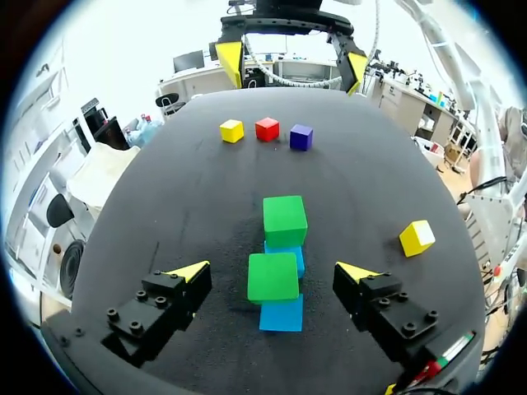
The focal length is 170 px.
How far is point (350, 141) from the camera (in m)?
0.30
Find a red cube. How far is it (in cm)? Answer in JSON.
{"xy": [268, 127], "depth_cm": 27.4}
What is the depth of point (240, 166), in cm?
25.7
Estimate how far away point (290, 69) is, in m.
2.11
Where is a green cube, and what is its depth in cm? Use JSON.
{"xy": [284, 214], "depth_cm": 12.9}
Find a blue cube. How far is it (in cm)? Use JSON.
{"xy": [278, 317], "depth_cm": 10.6}
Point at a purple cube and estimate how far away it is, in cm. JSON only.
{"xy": [300, 139], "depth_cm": 26.3}
